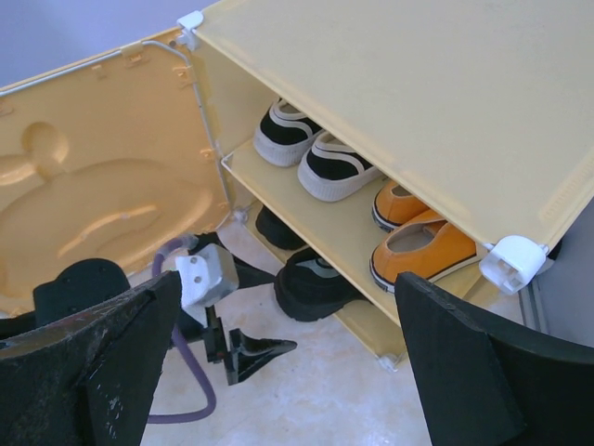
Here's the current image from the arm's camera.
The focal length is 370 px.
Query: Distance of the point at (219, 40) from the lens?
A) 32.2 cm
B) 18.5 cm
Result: A
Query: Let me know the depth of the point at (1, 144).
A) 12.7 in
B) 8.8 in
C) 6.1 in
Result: A
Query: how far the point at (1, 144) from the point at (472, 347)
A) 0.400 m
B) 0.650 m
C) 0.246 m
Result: A
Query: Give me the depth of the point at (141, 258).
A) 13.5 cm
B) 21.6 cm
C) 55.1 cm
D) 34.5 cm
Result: C
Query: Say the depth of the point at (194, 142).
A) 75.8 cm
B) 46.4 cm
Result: B
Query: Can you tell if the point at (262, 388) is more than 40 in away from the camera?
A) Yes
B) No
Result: B
